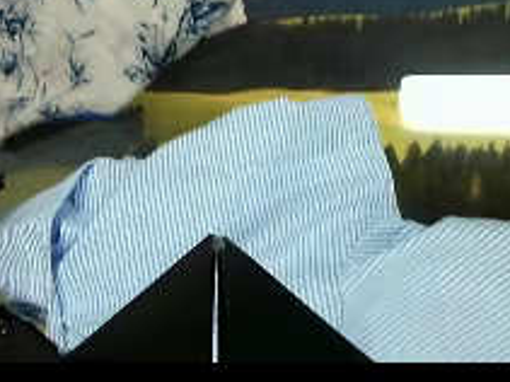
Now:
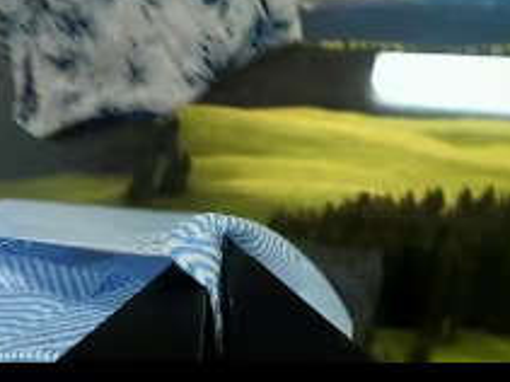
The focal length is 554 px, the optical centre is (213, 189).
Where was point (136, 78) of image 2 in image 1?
[78, 77]
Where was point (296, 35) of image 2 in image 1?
[238, 15]
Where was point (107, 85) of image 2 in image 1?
[50, 87]
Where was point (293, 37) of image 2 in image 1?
[235, 18]
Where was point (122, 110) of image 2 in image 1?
[64, 112]
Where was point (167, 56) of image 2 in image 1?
[105, 50]
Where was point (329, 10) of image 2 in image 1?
out of view
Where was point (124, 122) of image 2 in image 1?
[66, 123]
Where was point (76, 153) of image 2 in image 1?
[19, 160]
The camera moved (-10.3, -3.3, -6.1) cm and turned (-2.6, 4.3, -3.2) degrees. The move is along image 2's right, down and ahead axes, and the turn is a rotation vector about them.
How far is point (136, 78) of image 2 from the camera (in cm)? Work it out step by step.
Match in image 1: (78, 77)
Lens distortion: small
Without the rotation = (78, 77) rotated by (2.6, -4.3, 3.2) degrees = (39, 39)
Disparity in x = 39 - 136 = -97 px
Pixels from centre = 39 - 213 = -174 px
Depth = (focal length * move right - pixels from centre * move ahead) / disparity = (554 * (-10.3) - (-174) * (-6.1)) / (-97) = (-5706.2 - 1061.4) / (-97) = -6767.6 / (-97) = 69.8 cm
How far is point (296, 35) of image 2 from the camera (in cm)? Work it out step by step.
Match in image 1: (238, 15)
Lens distortion: small
Without the rotation = (238, 15) rotated by (2.6, -4.3, 3.2) degrees = (207, -12)
Disparity in x = 207 - 296 = -89 px
Pixels from centre = 207 - 213 = -6 px
Depth = (focal length * move right - pixels from centre * move ahead) / disparity = (554 * (-10.3) - (-6) * (-6.1)) / (-89) = (-5706.2 - 36.6) / (-89) = -5742.8 / (-89) = 64.5 cm
